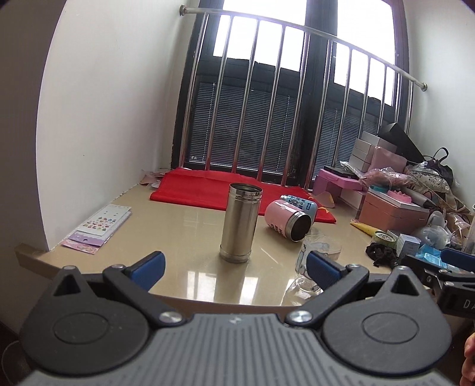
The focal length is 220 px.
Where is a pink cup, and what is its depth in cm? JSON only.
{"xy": [282, 216], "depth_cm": 56.5}
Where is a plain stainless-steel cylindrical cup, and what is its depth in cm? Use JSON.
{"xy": [241, 215], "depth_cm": 41.7}
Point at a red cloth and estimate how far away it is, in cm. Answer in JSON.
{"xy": [182, 186], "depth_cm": 81.1}
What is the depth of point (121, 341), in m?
0.044
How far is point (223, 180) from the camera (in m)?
0.892
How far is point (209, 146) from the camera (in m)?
1.070
